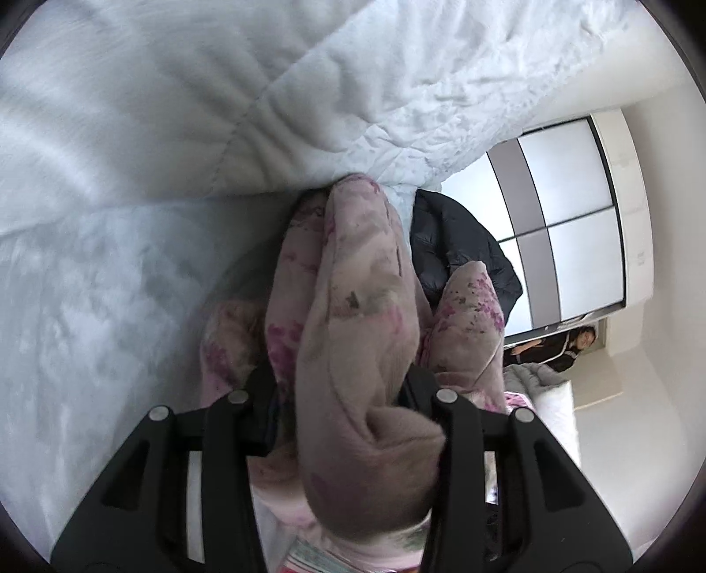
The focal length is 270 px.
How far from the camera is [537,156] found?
145.5cm

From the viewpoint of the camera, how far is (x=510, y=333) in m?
2.072

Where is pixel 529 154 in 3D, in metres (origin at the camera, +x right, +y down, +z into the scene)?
(1.326, -0.944, 1.482)

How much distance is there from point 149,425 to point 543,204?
2260 millimetres

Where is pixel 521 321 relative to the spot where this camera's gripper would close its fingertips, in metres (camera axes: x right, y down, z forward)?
(1.515, 0.286, 1.868)

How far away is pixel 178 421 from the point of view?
0.240 ft

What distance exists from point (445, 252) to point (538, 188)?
63.30 inches

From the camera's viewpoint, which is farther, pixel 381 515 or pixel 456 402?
pixel 456 402

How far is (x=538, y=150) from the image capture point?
56.44 inches

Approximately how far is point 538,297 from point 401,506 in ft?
7.986

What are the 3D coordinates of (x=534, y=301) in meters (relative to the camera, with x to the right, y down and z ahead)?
(1.591, 0.142, 1.914)

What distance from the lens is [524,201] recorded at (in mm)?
1658

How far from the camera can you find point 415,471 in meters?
0.060

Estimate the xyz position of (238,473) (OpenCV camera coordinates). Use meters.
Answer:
(-0.029, 0.050, 0.055)

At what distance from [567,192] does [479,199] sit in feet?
2.438

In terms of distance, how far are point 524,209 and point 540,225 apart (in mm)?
187

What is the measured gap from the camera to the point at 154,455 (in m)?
0.052

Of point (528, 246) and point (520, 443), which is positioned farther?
point (528, 246)

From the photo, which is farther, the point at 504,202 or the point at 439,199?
the point at 504,202

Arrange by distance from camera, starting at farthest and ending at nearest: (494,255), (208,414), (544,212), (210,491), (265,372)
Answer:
(544,212) → (494,255) → (265,372) → (208,414) → (210,491)

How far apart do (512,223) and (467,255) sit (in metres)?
1.522

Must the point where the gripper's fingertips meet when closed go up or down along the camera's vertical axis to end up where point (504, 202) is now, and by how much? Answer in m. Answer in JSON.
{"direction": "up", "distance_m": 0.654}

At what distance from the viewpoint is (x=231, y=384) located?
0.104 metres

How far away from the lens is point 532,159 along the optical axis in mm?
1484

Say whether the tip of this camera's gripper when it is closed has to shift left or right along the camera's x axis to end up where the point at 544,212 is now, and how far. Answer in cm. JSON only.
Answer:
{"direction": "right", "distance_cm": 149.3}

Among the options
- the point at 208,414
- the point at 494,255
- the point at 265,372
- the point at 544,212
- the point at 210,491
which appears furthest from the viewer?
the point at 544,212

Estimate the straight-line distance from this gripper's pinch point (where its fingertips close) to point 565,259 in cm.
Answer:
237.0
